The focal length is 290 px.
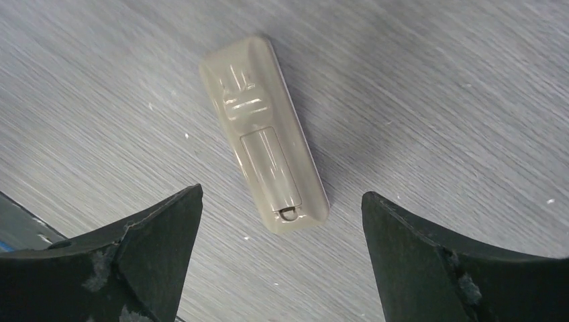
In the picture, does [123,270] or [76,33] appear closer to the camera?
[123,270]

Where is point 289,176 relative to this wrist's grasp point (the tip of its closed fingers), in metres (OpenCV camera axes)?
(0.005, -0.007, 0.039)

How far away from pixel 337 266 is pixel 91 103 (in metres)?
0.23

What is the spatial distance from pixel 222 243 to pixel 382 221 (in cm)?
16.6

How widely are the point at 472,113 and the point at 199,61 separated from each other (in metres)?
0.18

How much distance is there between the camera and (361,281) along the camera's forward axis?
0.759 feet

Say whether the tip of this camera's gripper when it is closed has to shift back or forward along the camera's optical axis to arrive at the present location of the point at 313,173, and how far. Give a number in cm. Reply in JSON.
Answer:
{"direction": "forward", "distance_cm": 4.5}

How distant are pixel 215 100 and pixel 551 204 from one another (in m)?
0.23

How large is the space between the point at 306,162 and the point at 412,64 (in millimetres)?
88

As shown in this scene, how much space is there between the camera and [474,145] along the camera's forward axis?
181 millimetres

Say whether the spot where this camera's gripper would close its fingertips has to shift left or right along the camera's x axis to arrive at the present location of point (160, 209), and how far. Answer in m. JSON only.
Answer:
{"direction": "left", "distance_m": 0.044}

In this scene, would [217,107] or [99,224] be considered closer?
[217,107]

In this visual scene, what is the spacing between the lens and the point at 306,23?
178 millimetres

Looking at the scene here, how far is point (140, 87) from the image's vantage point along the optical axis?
0.702 ft

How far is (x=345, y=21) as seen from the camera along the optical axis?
17.3 centimetres

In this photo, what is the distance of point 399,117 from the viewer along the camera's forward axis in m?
0.18

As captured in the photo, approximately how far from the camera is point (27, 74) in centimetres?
23.0

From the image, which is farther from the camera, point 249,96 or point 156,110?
point 156,110

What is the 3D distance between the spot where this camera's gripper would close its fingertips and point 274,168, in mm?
40

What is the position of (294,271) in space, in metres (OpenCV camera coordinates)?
(0.007, 0.091, 0.241)

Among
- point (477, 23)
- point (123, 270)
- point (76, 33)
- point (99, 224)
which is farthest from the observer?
point (99, 224)

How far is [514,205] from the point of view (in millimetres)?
188

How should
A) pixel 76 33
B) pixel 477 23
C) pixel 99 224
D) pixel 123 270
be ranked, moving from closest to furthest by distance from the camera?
pixel 123 270 → pixel 477 23 → pixel 76 33 → pixel 99 224

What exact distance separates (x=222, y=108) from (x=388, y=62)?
10.6 cm

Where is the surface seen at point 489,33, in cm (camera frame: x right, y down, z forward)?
(11.4, -7.2, 16.1)

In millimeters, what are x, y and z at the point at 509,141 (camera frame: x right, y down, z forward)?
(137, -13, 176)

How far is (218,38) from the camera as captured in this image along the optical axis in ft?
0.63
